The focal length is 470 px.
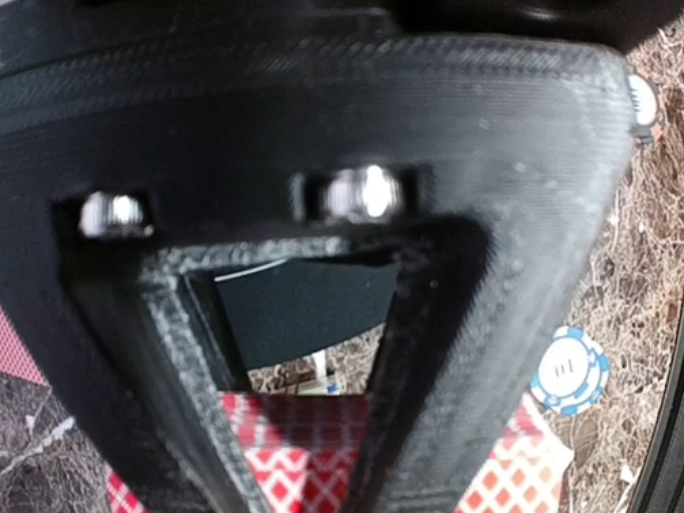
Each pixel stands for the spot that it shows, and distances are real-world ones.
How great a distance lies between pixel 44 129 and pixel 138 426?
0.094 ft

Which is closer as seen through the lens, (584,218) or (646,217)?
(584,218)

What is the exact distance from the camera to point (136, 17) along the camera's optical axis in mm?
29

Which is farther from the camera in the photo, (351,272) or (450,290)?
(351,272)

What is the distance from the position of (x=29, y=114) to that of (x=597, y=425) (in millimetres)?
274

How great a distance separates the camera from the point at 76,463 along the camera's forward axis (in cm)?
20.6

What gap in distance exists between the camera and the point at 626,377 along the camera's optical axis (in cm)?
22.2

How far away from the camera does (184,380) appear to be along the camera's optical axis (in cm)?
4.7

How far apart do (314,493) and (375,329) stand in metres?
0.163

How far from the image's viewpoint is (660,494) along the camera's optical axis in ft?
0.731

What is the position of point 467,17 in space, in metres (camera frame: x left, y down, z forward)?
(-0.009, -0.017, 0.029)

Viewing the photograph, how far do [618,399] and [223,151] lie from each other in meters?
0.265

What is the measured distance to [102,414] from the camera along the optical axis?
0.040m

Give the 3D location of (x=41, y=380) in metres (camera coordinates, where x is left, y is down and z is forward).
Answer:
(0.154, 0.062, 0.199)

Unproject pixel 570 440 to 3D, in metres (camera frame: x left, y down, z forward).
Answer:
(-0.125, 0.098, 0.219)

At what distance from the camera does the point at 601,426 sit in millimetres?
221

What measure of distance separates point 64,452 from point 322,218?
250 mm

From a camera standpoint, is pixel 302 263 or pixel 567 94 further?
pixel 302 263

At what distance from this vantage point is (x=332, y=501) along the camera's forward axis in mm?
53

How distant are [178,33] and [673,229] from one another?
283 mm

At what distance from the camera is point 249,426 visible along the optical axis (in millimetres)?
59
